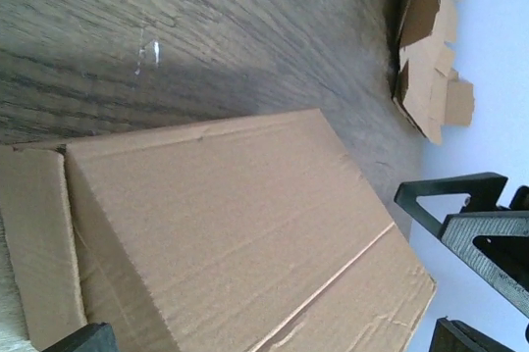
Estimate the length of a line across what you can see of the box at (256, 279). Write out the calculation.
Real size ≈ 21.3 cm
Opposite edges: (24, 307), (418, 261)
Size in pixels = sqrt((418 - 24)^2 + (307 - 261)^2) = 397 px
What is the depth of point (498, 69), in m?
0.699
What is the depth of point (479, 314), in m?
0.705
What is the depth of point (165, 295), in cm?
12.0
